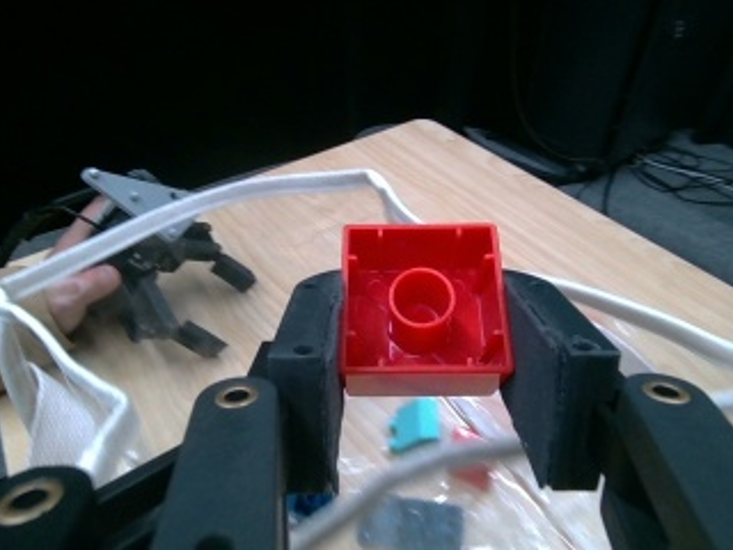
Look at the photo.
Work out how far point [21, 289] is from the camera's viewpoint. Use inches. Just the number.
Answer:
8.4
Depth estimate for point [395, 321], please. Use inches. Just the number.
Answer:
4.0
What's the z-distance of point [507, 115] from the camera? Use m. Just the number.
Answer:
1.692
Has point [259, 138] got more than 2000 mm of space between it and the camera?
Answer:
No.
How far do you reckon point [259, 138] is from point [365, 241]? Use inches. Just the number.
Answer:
57.6
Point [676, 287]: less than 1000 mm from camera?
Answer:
Yes.
